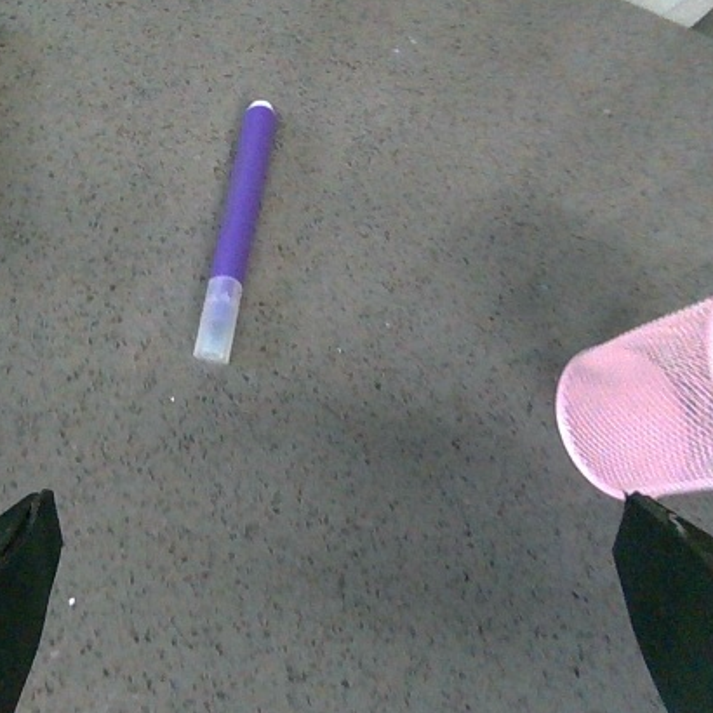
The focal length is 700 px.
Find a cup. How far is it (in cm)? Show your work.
Pixel: (699, 407)
Opposite edges: (687, 306), (699, 491)
Apparent size = sqrt((699 - 687)**2 + (491 - 306)**2) = 185 px
Real size ~ 7.5 cm
Distance = focal length * real size / apparent size = 700 * 7.5 / 185 = 28.4 cm
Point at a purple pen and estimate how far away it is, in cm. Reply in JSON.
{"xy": [239, 228], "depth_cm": 30.9}
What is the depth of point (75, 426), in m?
0.272
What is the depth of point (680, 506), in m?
0.340
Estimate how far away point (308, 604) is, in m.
0.276
